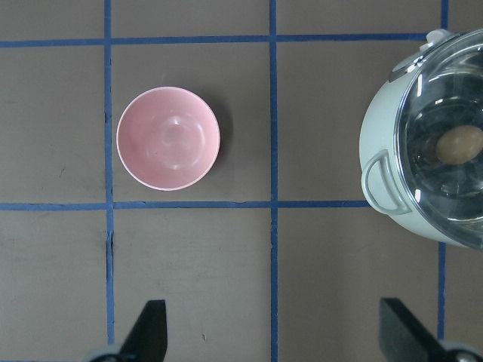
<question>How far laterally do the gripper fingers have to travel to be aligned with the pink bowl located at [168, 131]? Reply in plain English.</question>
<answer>12 cm to the left to line up with the pink bowl.</answer>
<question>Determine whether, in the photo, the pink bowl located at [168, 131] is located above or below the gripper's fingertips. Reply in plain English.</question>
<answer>In the photo, the pink bowl located at [168, 131] is above the gripper's fingertips.</answer>
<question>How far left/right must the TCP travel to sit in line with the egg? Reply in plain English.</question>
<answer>About 26 cm to the right.</answer>
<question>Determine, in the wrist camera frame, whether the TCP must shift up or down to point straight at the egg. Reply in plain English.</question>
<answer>That's a move up.</answer>
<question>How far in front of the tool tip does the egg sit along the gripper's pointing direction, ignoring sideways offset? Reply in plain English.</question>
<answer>I'd say 29 cm.</answer>
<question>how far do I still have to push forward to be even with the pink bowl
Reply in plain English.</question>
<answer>35 cm more.</answer>
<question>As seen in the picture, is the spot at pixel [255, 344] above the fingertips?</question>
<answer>No.</answer>
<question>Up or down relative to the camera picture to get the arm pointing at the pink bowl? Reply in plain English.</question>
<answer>Up.</answer>
